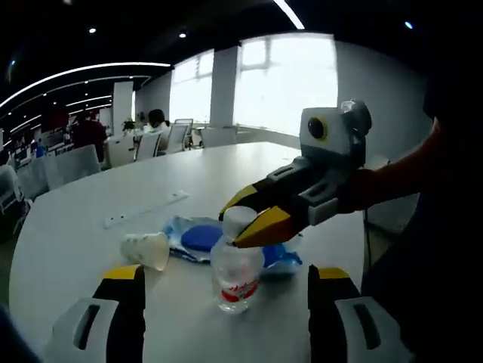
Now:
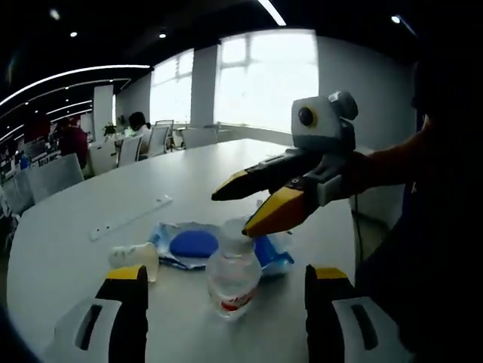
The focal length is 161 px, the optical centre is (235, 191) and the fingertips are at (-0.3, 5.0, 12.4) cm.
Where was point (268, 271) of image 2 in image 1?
[275, 269]
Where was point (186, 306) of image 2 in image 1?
[191, 297]
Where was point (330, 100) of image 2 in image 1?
[343, 110]
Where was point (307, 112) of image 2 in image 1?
[317, 123]
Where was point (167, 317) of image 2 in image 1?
[171, 306]
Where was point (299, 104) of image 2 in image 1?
[309, 114]
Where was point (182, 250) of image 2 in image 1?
[193, 243]
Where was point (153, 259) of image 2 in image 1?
[164, 249]
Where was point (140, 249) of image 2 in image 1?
[153, 237]
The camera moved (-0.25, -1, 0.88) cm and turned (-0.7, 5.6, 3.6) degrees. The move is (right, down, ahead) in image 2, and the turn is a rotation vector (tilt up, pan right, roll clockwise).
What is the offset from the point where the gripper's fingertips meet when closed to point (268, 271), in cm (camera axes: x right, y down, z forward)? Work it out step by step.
Same point in image 1: (275, 269)
Lens distortion: too large to triangulate
Depth by eye ≈ 25.2 cm
Right of the camera ≈ 5.8 cm
Down from the camera ≈ 13.8 cm
From the fingertips = (right, down, depth) − fingertips = (5.8, 13.8, 25.2) − (-0.3, 5.0, 12.4) = (6.1, 8.8, 12.8) cm
If I closed now, would that point be between the fingertips? no
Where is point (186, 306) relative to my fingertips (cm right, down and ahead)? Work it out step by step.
Same point in image 1: (191, 297)
Lens distortion: too large to triangulate
Depth by eye ≈ 20.7 cm
Right of the camera ≈ -8.0 cm
Down from the camera ≈ 18.9 cm
From the fingertips = (right, down, depth) − fingertips = (-8.0, 18.9, 20.7) − (-0.3, 5.0, 12.4) = (-7.7, 13.9, 8.3) cm
If I closed now, would that point be between the fingertips? no
